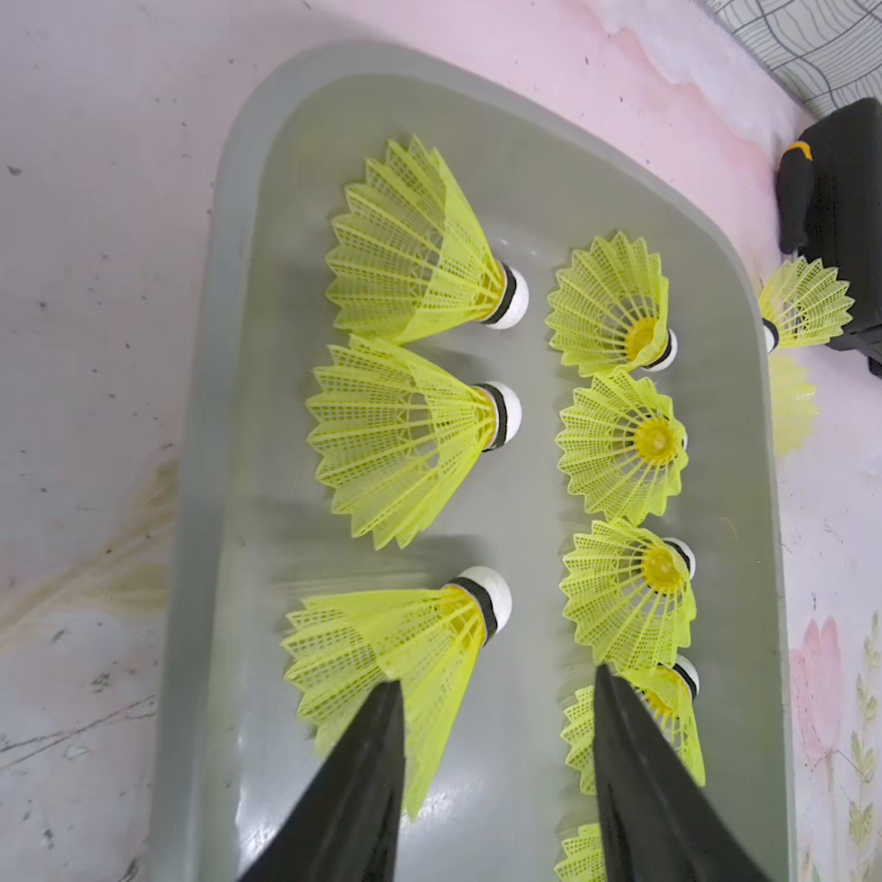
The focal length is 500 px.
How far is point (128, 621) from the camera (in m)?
0.144
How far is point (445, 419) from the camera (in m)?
0.148
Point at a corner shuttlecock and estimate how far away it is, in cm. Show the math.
Location: (366, 638)
Edge pixels: (287, 617), (462, 699)
Apparent span = sqrt((462 - 287)^2 + (699 - 617)^2) = 193 px
Real span: about 6.5 cm
Distance = focal length * real span / apparent span = 500 * 6.5 / 193 = 16.8 cm
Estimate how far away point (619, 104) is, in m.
0.305
